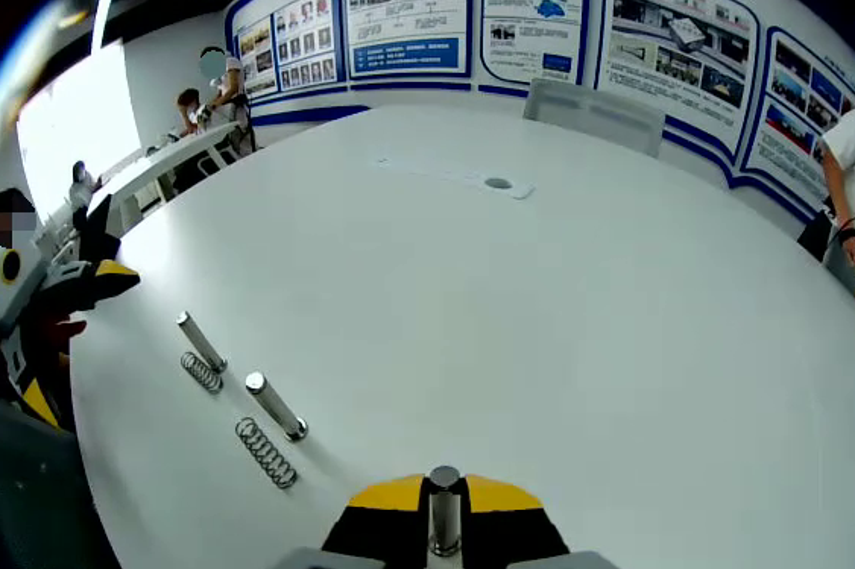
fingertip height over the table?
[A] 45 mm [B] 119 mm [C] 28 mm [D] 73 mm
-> [A]
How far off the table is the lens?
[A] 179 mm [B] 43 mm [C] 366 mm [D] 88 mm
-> [A]
